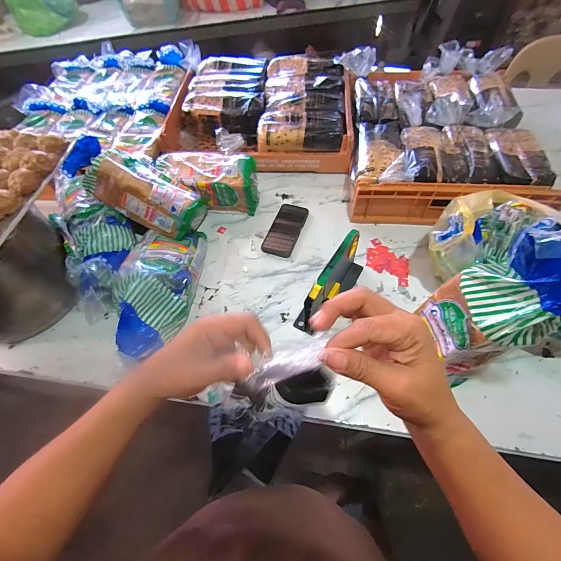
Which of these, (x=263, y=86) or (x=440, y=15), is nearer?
(x=263, y=86)

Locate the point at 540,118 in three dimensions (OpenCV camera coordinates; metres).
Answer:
(0.911, -0.568, 1.095)

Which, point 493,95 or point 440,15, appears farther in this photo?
point 440,15

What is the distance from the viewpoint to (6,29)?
1819 mm

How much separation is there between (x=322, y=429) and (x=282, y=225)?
28.50 inches

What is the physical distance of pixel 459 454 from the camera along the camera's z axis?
0.235 m

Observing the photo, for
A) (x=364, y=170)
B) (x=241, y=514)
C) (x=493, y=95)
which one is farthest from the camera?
(x=493, y=95)

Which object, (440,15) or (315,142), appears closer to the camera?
(315,142)

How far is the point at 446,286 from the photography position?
19.37 inches

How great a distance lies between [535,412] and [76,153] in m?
1.124

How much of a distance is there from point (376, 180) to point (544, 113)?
872 millimetres

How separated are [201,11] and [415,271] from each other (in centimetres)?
200.6

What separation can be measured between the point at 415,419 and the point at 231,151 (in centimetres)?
86.7

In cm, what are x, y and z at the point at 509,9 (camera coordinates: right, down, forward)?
(113.6, -134.6, 155.3)

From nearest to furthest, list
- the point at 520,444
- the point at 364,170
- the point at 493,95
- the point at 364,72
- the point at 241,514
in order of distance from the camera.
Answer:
the point at 241,514
the point at 520,444
the point at 364,170
the point at 493,95
the point at 364,72

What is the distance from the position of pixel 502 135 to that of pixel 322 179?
478 mm

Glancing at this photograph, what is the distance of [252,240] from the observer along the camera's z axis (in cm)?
82.7

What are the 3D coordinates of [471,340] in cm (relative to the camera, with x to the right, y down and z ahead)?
(27.3, 8.6, 44.6)

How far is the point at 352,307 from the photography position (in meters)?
0.245

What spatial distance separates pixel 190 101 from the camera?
0.992 m

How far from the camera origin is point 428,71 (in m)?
0.969

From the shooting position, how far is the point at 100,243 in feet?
2.289

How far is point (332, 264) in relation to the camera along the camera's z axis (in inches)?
23.59
